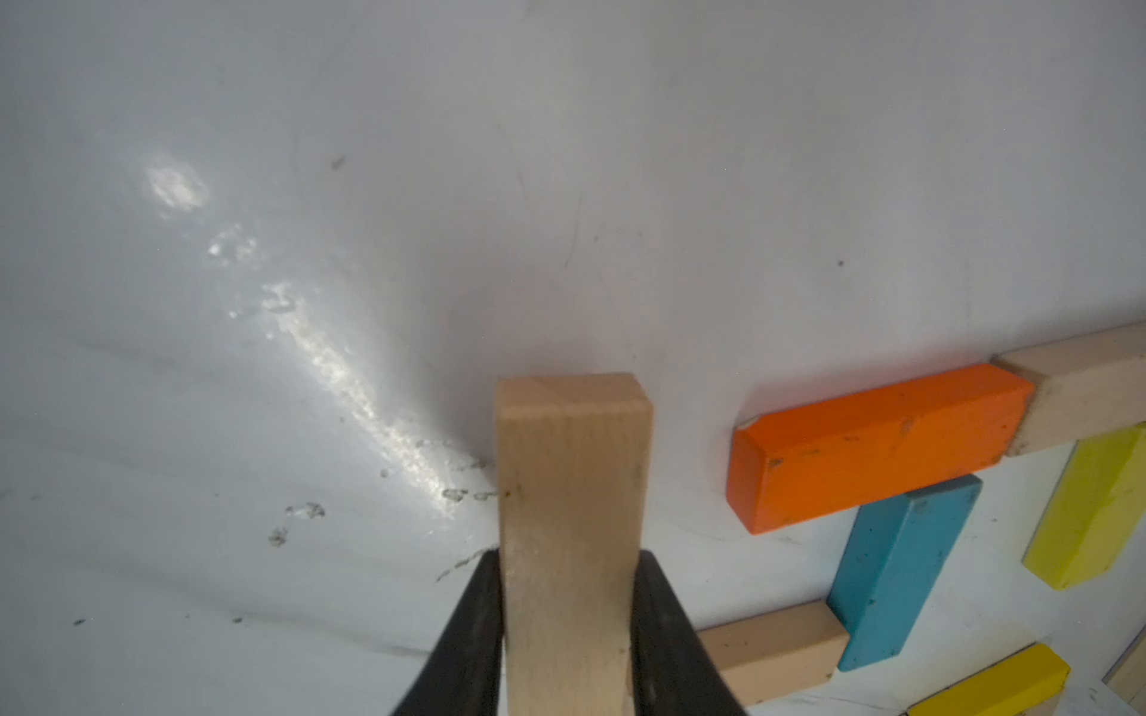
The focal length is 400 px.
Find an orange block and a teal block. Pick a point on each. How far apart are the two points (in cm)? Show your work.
Orange block: pixel (841, 453), depth ≈ 10.7 cm
Teal block: pixel (905, 533), depth ≈ 13.0 cm
Difference in the image plane ≈ 4.7 cm
Depth difference = 13.0 − 10.7 = 2.3 cm
Total distance = √(difference in the image plane² + depth difference²) = √(4.7² + 2.3²) = 5.2 cm
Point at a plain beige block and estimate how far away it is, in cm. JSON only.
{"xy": [575, 423], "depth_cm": 6.9}
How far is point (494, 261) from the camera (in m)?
0.082
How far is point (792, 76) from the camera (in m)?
0.080
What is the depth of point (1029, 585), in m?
0.201
